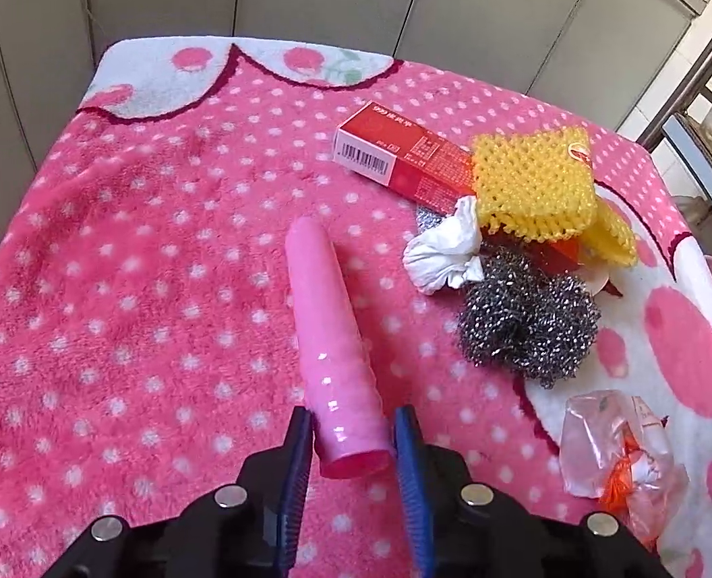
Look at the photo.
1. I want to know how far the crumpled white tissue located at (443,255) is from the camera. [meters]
Approx. 0.173 m.
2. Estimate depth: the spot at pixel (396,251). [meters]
Approx. 0.204 m.
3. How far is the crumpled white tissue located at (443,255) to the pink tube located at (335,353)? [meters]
Approx. 0.070 m.
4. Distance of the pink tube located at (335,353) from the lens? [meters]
Approx. 0.130 m.
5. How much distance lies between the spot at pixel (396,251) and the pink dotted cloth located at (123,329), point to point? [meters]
Approx. 0.130 m.
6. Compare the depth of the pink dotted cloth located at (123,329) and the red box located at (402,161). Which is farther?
The red box.
